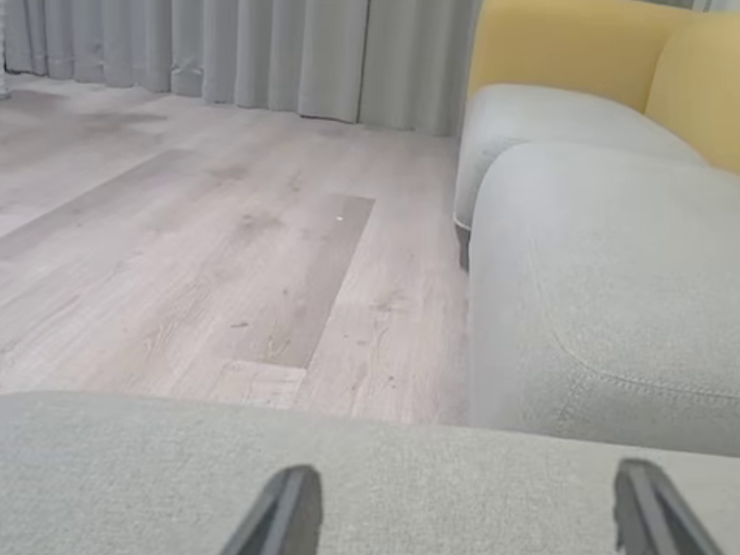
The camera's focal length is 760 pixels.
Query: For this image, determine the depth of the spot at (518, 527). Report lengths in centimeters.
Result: 33 centimetres
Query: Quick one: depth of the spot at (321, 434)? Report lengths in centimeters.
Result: 42 centimetres
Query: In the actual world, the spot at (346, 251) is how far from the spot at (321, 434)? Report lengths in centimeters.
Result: 152 centimetres
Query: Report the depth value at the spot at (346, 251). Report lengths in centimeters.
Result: 193 centimetres
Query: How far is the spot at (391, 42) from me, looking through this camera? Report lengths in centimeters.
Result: 371 centimetres
